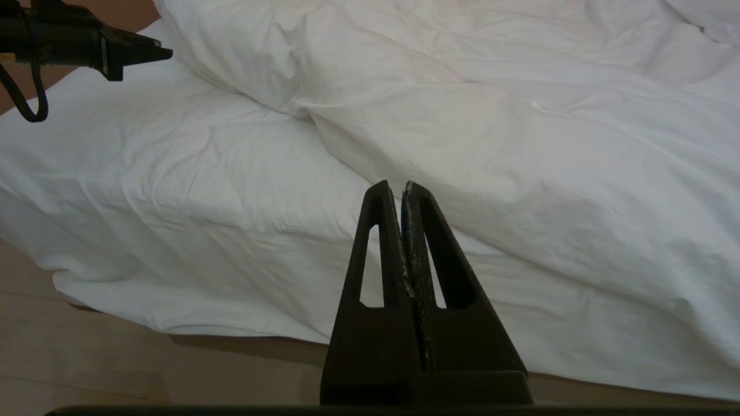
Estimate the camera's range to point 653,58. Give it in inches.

26.5 inches

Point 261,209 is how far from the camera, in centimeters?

49.2 centimeters

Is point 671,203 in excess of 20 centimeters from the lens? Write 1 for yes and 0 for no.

1

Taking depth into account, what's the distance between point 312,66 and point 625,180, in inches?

15.7 inches

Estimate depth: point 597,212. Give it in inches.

15.7 inches

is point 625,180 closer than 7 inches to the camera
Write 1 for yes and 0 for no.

0

